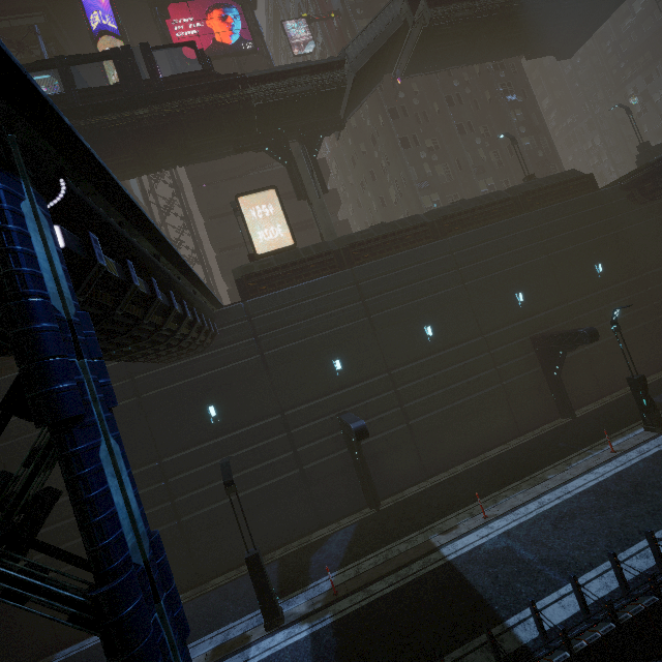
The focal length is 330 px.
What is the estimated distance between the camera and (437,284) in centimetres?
1862

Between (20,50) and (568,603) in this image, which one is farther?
(20,50)

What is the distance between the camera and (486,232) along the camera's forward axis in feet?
64.0

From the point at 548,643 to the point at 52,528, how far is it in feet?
60.6

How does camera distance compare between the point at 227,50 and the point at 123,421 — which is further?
the point at 227,50

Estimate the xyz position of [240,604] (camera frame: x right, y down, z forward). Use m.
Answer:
(-3.52, 10.65, 12.88)

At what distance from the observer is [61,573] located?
3.43 m

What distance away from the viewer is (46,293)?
3.72m

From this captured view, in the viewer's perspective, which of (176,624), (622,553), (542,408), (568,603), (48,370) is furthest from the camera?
(542,408)

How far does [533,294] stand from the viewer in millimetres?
19797

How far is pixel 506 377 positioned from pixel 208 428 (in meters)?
16.2

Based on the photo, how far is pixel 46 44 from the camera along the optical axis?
88.4ft

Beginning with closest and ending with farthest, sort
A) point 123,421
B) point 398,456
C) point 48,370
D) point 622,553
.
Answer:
point 48,370, point 622,553, point 123,421, point 398,456

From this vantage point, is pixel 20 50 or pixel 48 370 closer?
pixel 48 370

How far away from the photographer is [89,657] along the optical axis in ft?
42.5

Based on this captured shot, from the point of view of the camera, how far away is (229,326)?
16594 mm

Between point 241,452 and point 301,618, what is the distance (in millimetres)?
7002

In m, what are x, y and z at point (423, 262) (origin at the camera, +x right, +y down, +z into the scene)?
(5.28, -3.92, 18.88)

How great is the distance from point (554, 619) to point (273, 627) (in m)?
8.44

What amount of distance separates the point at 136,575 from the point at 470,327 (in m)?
18.6

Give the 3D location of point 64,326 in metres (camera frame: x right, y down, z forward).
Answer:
(-3.09, -0.05, 3.84)

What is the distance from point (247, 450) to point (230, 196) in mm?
21609

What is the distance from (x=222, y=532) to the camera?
1567 cm
